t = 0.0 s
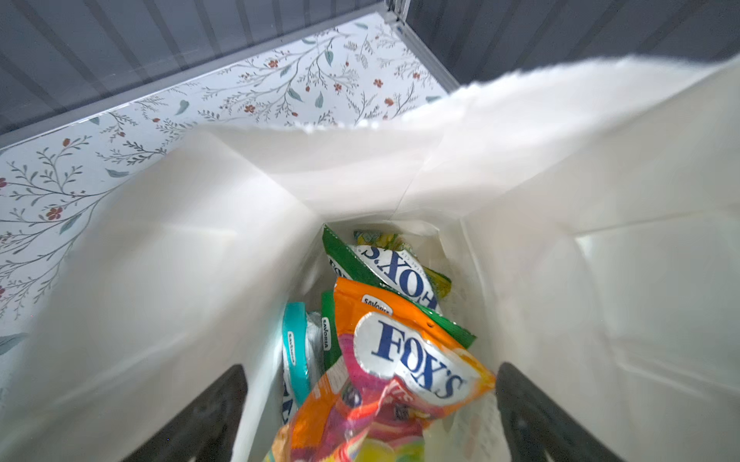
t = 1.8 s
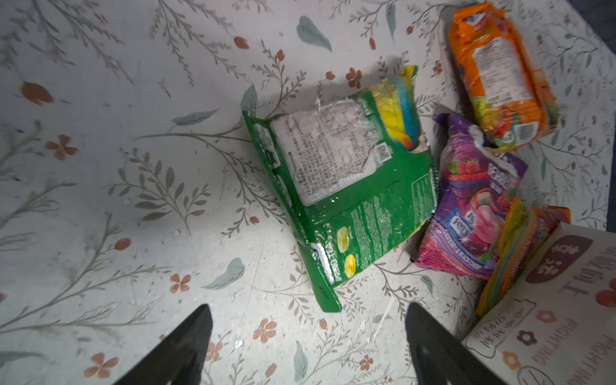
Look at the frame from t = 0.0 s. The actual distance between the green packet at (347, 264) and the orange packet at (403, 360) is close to 0.079 meters.
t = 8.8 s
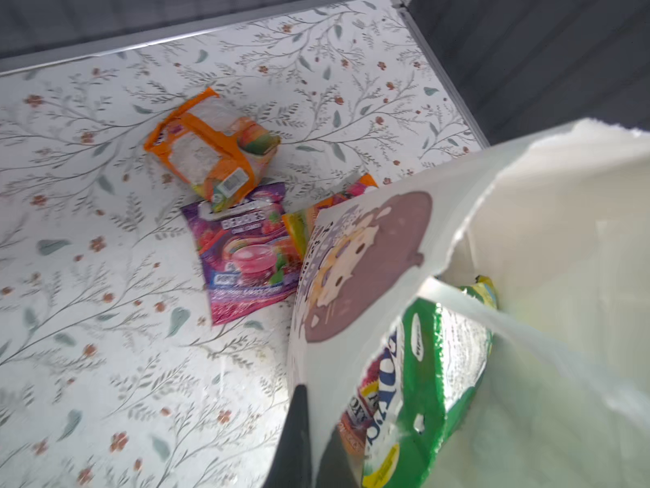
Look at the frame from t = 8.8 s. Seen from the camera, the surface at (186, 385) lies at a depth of 0.295 meters.
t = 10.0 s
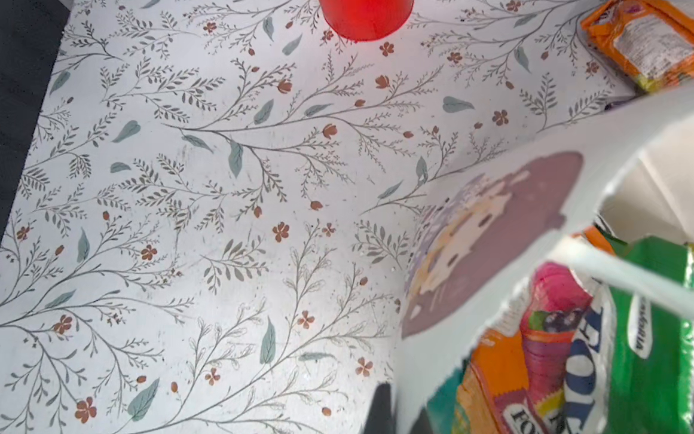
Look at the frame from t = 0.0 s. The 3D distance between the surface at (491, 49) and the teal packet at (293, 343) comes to 0.527 meters.
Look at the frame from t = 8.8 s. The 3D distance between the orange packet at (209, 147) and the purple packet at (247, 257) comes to 0.133 meters.
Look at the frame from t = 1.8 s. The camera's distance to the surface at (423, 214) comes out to 0.179 meters.
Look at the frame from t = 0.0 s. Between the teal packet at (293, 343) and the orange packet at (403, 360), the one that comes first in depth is the orange packet.
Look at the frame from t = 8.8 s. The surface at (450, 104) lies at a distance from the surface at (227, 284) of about 0.490 meters.
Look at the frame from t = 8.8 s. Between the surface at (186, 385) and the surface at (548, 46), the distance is 0.681 meters.
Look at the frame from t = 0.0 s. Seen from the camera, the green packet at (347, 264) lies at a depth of 0.204 meters.
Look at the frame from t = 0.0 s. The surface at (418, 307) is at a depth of 0.181 meters.
